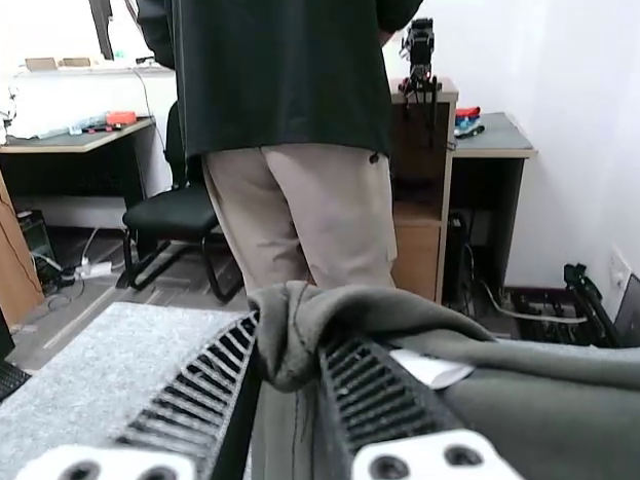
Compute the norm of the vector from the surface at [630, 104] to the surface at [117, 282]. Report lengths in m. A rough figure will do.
2.0 m.
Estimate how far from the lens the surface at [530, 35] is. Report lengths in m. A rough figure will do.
1.4 m.
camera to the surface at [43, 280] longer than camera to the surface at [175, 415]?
Yes.
